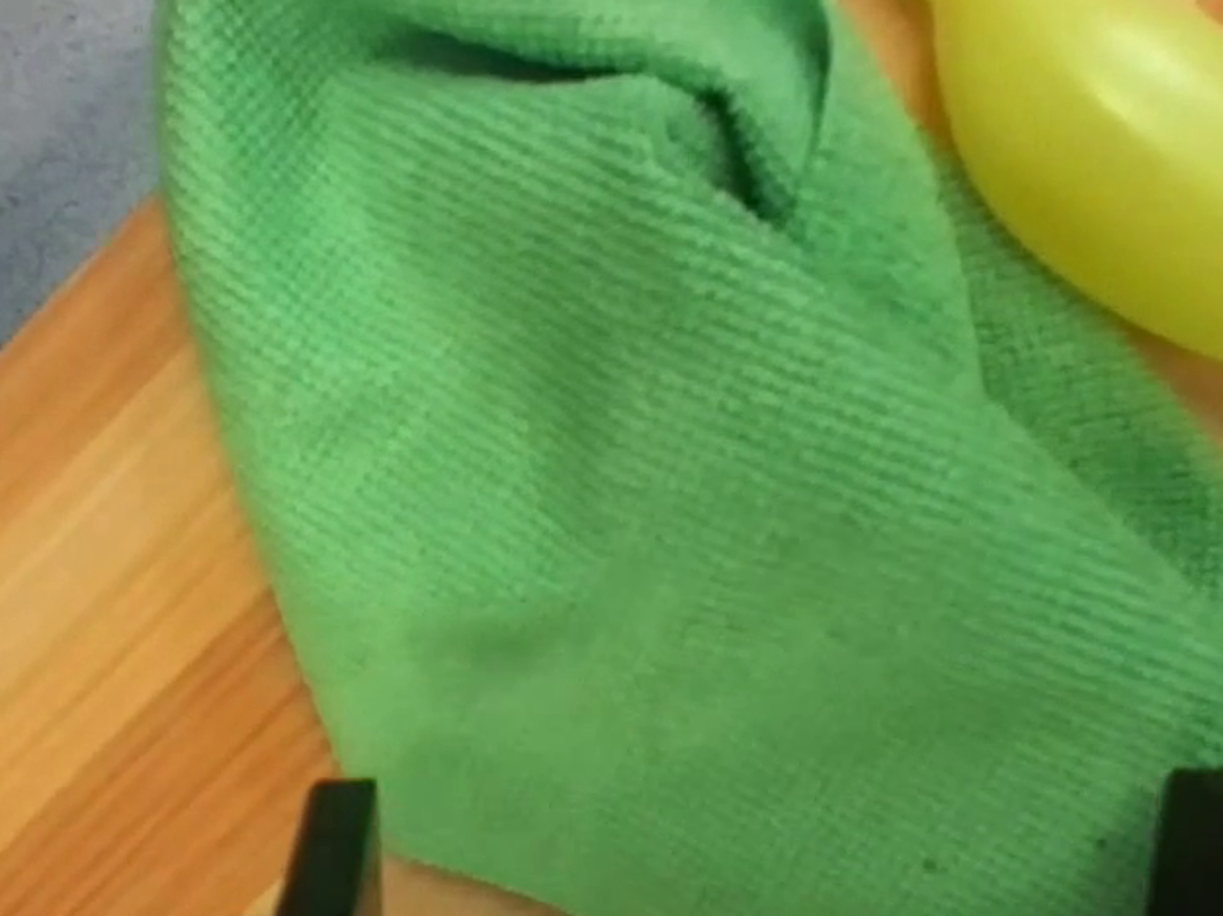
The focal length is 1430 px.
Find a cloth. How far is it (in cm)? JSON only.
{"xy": [790, 582], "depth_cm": 17.2}
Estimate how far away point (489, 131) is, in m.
0.170
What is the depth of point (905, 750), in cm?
17.5
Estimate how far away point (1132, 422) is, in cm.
18.4
